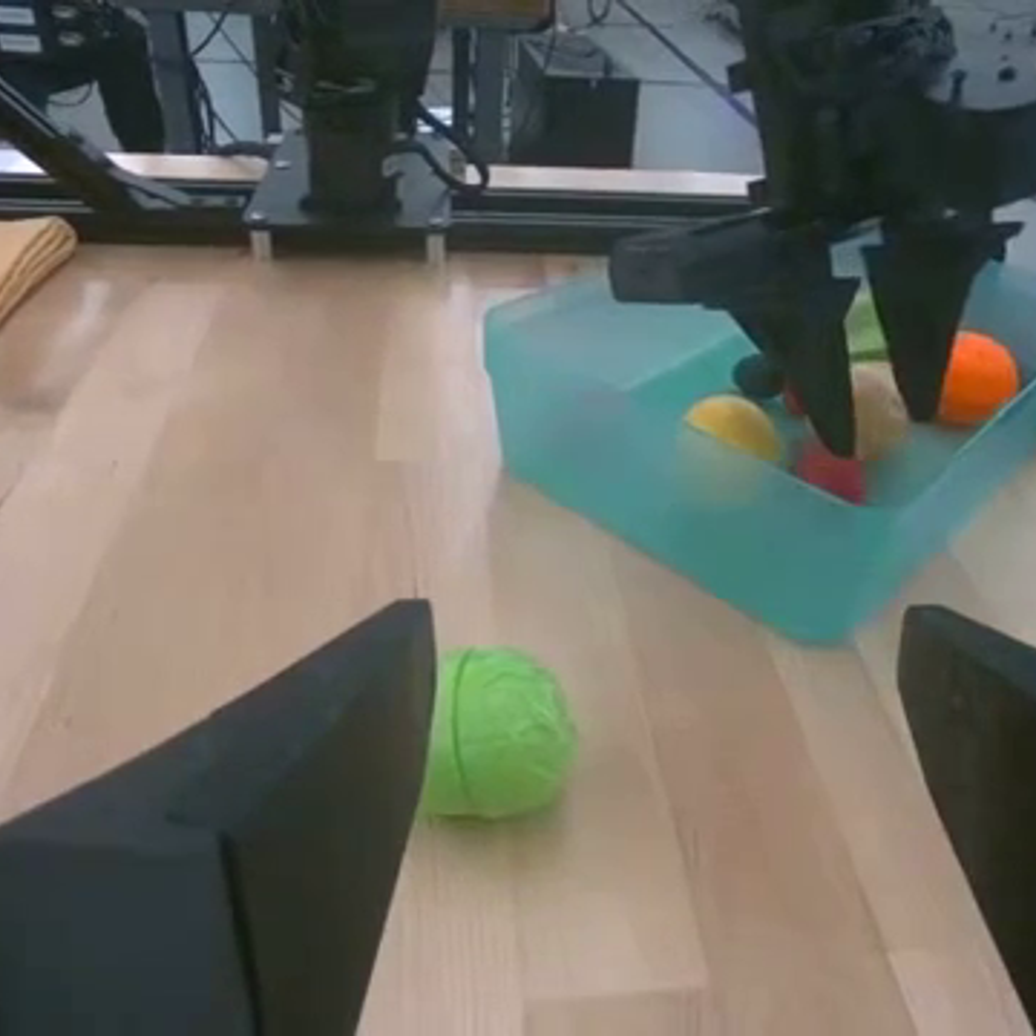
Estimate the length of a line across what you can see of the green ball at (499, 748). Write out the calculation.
Physical size: about 4.6 cm
Opposite edges: (496, 819), (505, 649)
Apparent size = sqrt((505 - 496)^2 + (819 - 649)^2) = 170 px
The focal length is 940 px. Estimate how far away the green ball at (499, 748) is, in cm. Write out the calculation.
Depth = focal length * physical size / apparent size = 940 * 4.6 / 170 = 25.4 cm
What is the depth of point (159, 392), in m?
0.438
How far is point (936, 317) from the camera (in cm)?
36.7
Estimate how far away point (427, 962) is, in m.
0.234
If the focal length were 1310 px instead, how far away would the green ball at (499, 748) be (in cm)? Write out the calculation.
Depth = focal length * physical size / apparent size = 1310 * 4.6 / 170 = 35.4 cm
